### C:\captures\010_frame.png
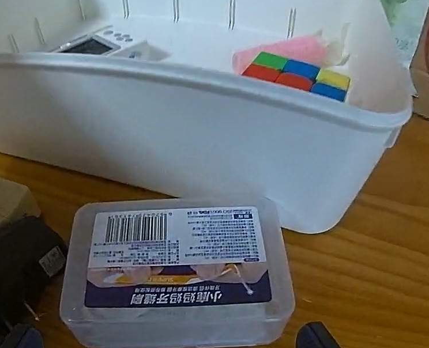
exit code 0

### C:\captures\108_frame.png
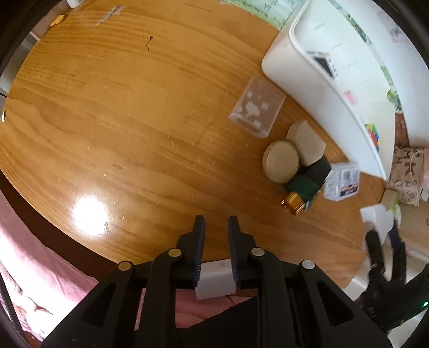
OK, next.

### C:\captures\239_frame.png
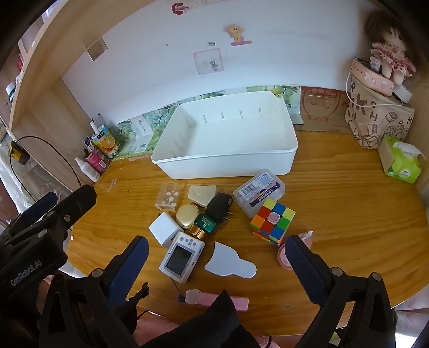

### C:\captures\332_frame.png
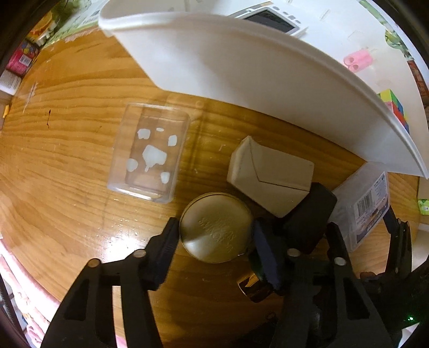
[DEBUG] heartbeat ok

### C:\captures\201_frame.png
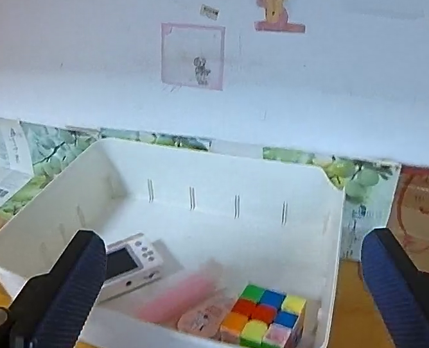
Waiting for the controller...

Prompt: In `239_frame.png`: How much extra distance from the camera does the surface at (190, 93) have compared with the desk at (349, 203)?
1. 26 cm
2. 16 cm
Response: 2

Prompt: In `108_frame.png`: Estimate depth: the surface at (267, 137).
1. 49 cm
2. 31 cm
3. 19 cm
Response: 3

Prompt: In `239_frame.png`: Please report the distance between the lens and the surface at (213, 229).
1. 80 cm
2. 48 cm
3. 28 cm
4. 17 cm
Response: 3

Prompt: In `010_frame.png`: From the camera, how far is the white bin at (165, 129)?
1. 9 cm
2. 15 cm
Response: 2

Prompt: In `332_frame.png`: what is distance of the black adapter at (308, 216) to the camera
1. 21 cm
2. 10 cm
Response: 2

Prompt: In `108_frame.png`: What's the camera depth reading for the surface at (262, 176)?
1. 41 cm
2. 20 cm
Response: 2

